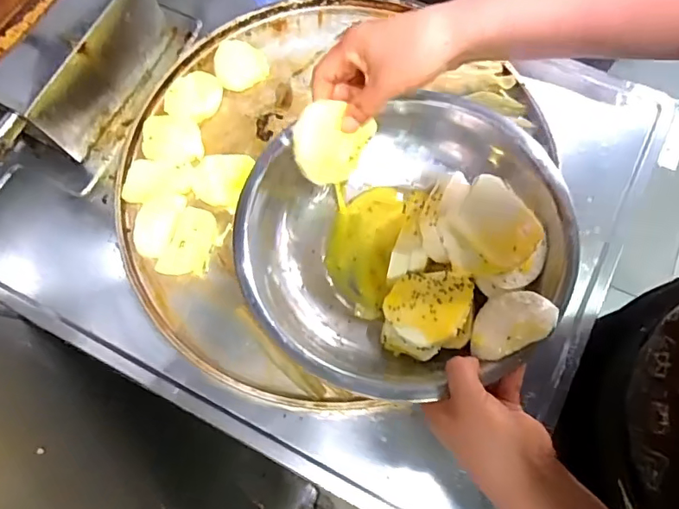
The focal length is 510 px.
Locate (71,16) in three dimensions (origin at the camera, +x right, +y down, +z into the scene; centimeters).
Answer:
(-34.8, -30.9, 65.7)

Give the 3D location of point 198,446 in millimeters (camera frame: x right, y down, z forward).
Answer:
(-202, 275, 725)

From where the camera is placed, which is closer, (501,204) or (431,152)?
(501,204)

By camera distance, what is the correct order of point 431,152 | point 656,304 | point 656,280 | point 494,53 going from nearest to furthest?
point 494,53
point 431,152
point 656,304
point 656,280

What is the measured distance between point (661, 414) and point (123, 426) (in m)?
0.638

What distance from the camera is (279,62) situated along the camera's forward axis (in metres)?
0.666

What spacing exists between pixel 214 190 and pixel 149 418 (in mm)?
351

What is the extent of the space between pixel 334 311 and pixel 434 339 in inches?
3.84

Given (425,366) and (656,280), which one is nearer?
(425,366)

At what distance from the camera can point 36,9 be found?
1.805 ft

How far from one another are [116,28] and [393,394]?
0.552 metres

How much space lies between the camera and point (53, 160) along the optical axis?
0.706 m

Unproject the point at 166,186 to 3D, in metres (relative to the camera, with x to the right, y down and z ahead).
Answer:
(-0.211, -0.083, 0.617)

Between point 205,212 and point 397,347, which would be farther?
point 205,212

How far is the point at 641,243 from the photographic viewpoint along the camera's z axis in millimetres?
1238

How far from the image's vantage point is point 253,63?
0.661 metres

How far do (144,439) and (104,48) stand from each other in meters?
0.513

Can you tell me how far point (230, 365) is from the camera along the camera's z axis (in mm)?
562

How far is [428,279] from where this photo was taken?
1.403 ft

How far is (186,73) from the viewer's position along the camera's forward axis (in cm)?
67.7

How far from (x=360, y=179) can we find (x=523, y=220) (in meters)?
0.169

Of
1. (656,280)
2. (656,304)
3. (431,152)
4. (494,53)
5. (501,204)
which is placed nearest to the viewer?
(494,53)

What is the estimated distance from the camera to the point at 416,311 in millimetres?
417
